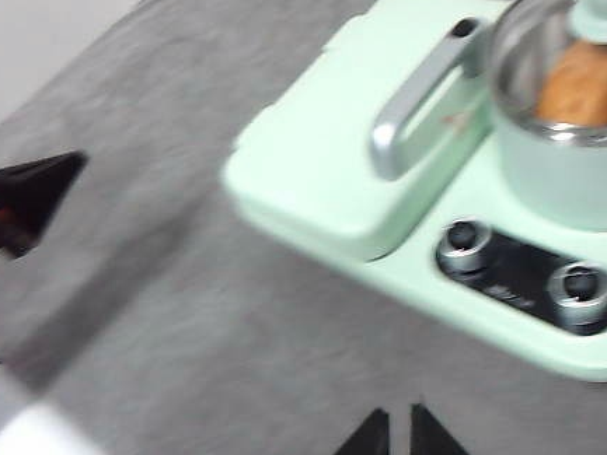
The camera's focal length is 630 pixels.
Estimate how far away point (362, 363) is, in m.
0.472
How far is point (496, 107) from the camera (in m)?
0.387
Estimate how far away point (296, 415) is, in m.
0.462
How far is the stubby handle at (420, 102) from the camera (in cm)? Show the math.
Actual size ≈ 13.1 cm
Opposite edges: (374, 165), (482, 21)
Size in the image = √((482 − 374)² + (165 − 21)²) = 180 px
Distance = focal length × actual size / size in the image = 630 × 13.1 / 180 = 45.9 cm
